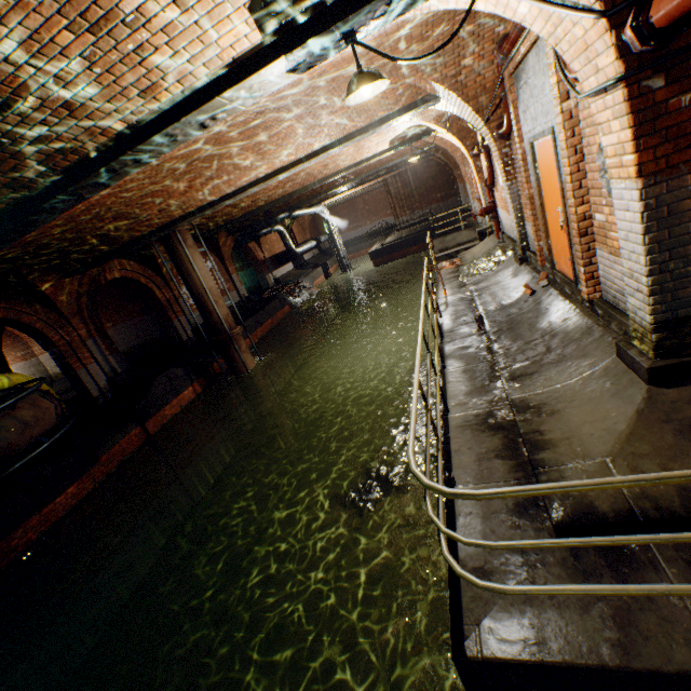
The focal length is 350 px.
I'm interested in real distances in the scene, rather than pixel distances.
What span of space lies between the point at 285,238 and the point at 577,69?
22.4 m

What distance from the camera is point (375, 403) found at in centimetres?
1612

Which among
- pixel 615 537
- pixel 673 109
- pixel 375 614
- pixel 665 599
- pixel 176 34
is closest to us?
pixel 615 537

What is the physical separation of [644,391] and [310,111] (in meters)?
6.58

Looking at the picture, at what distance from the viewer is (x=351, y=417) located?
1599cm

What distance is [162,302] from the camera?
16.0 m

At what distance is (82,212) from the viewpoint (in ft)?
22.4

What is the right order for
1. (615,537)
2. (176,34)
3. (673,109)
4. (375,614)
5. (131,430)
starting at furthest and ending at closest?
(131,430) → (375,614) → (176,34) → (673,109) → (615,537)

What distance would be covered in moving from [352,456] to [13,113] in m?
12.5

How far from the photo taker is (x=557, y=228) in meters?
5.38

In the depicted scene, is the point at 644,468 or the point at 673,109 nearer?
the point at 673,109

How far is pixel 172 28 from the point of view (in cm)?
270

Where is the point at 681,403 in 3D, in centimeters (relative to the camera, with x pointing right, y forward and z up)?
(299, 307, -51)

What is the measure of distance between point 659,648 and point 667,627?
0.14 meters

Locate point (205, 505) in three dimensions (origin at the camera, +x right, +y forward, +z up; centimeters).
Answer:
(-501, 1238, -574)

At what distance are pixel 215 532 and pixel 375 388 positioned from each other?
9444 millimetres

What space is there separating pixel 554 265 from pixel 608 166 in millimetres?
3313

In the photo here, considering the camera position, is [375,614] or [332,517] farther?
[332,517]

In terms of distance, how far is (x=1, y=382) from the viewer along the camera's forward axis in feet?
28.5

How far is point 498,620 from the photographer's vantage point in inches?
93.6

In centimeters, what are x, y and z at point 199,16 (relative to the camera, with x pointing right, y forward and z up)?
(-113, 267, 254)

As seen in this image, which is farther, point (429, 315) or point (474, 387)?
point (429, 315)

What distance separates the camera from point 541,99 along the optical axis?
4578 mm
